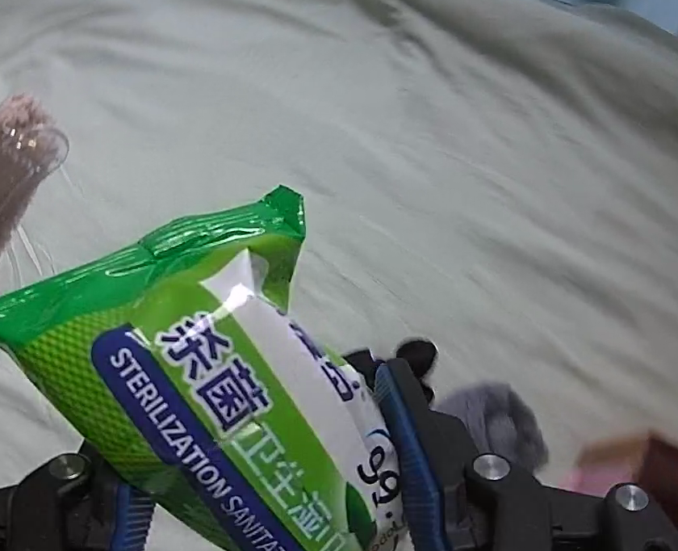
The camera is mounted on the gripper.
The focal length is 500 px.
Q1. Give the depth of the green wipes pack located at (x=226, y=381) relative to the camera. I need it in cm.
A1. Maybe 7.7 cm.

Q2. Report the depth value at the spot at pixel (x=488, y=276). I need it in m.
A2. The spot at pixel (x=488, y=276) sits about 0.398 m away.

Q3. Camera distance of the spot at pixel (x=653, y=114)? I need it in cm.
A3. Estimated at 44.8 cm.

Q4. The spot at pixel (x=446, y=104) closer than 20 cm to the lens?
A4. No

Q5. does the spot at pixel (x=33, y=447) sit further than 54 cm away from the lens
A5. No

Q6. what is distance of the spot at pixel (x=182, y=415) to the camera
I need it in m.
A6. That's 0.074 m.

